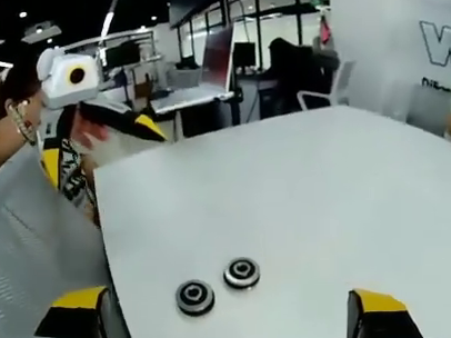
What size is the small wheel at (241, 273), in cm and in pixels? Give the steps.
Actual span ≈ 4.2 cm
Endpoints: (223, 273), (259, 273)
Span in pixels = 259 - 223 = 36 px
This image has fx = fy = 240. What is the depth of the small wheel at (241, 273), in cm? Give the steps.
Depth = focal length * actual span / span in pixels = 240 * 4.2 / 36 = 28.0 cm
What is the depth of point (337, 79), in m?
1.759
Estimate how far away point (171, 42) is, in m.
4.893
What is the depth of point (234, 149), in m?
0.627
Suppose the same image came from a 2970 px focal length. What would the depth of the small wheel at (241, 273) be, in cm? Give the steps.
Depth = focal length * actual span / span in pixels = 2970 * 4.2 / 36 = 346.5 cm
